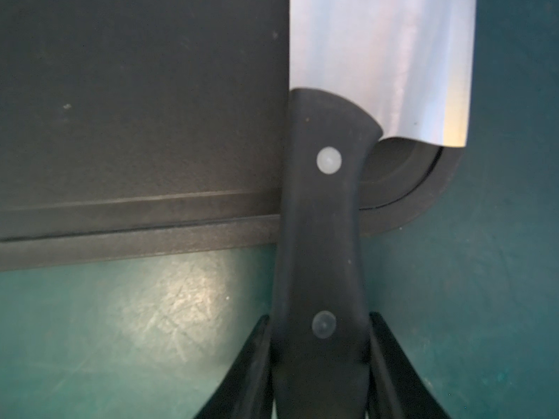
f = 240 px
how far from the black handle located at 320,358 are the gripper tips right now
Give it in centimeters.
approx. 1.9 cm
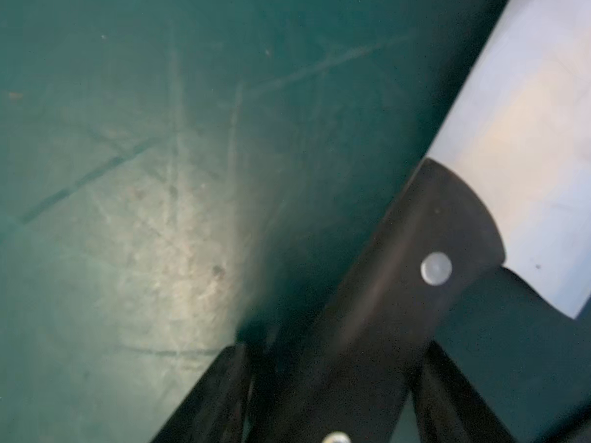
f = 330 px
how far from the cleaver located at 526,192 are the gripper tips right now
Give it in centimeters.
approx. 7.0 cm
